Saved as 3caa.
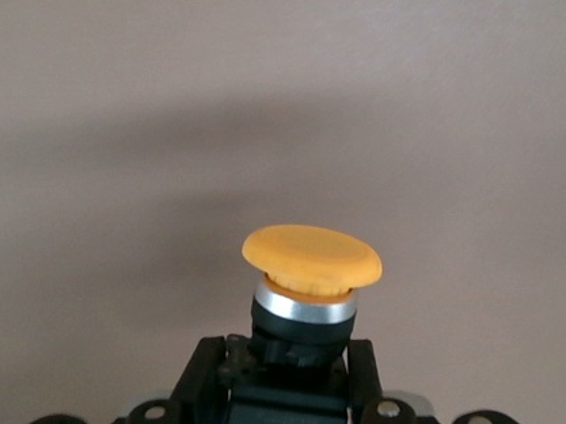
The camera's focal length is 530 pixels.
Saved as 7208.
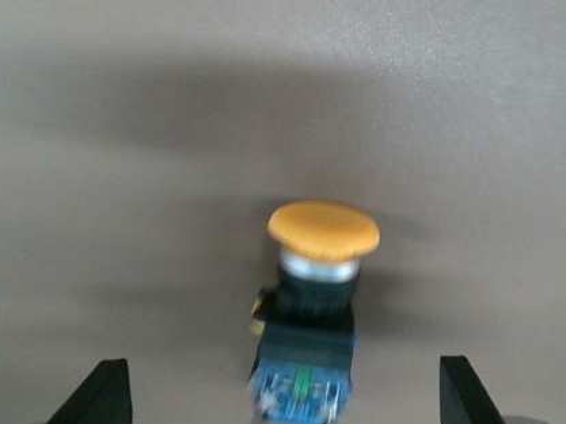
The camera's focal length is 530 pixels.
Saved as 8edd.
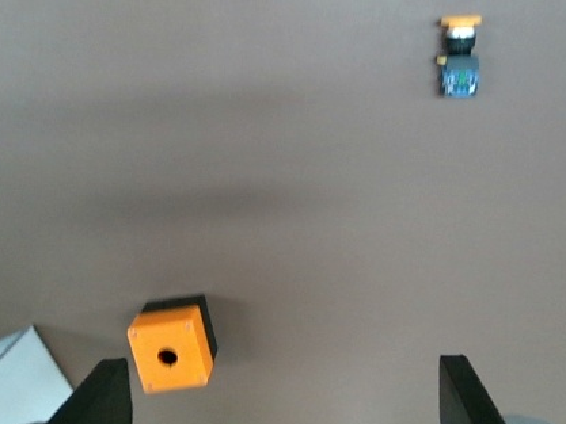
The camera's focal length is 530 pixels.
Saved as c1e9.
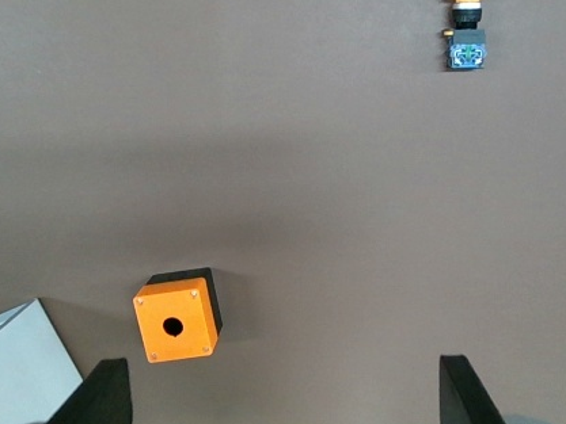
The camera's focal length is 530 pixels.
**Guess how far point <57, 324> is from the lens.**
659 mm

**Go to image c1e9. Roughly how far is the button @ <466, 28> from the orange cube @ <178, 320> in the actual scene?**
436 mm

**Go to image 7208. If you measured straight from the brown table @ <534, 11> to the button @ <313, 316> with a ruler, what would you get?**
137 mm

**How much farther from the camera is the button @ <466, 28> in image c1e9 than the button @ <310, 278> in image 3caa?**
371 mm

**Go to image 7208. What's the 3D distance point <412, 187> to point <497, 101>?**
45 mm

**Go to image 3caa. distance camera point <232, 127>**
312 mm

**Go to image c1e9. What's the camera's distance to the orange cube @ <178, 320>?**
591 mm

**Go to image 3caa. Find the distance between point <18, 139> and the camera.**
321 mm

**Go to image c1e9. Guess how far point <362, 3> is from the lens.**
528 mm

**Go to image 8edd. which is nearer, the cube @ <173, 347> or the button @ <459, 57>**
the button

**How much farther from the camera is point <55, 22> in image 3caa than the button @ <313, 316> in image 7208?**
108 mm

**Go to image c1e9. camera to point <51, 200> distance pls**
618 mm

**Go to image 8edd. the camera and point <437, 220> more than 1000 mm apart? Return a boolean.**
false

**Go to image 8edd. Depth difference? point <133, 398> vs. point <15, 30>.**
137 mm

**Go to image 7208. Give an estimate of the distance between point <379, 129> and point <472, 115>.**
35 mm

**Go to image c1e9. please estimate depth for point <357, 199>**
587 mm

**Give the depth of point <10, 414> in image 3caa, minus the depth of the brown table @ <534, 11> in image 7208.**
191 mm

